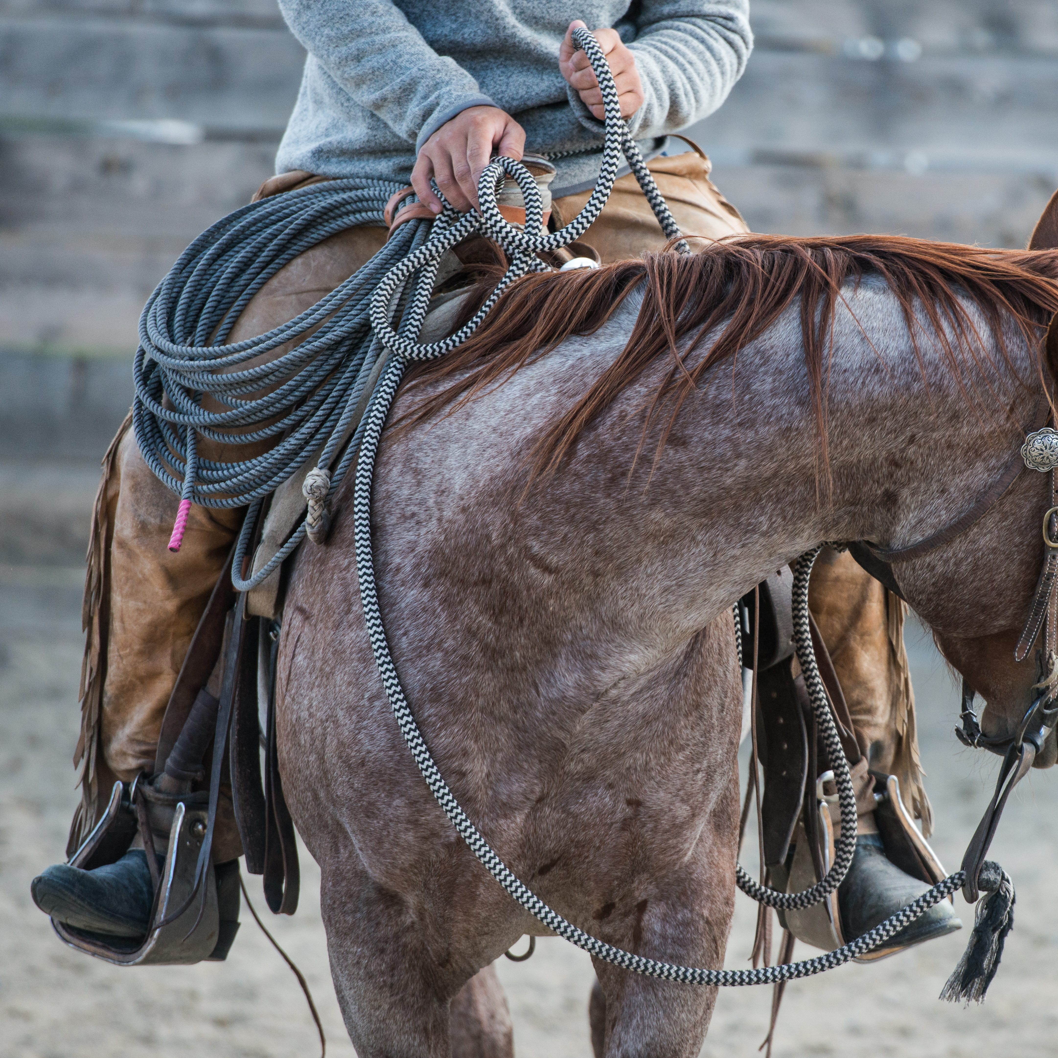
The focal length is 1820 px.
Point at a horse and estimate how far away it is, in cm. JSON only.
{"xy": [647, 568], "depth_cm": 172.8}
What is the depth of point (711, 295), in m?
1.73
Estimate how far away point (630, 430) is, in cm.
171.7
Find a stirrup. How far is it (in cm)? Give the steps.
Position in the image: (169, 893)
Endpoints: (119, 782), (188, 964)
Size in the image = √((188 - 119)² + (964 - 782)²) = 195 px
Actual size ≈ 24.0 cm
Depth = focal length · actual size / size in the image = 1820 · 24.0 / 195 = 224.0 cm
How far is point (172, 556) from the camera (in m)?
2.07
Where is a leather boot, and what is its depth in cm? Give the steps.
Position in the image: (135, 881)
Endpoints: (42, 910), (235, 860)
Size in the image = √((235 - 42)² + (910 - 860)²) = 199 px
Actual size ≈ 24.1 cm
Depth = focal length · actual size / size in the image = 1820 · 24.1 / 199 = 220.4 cm
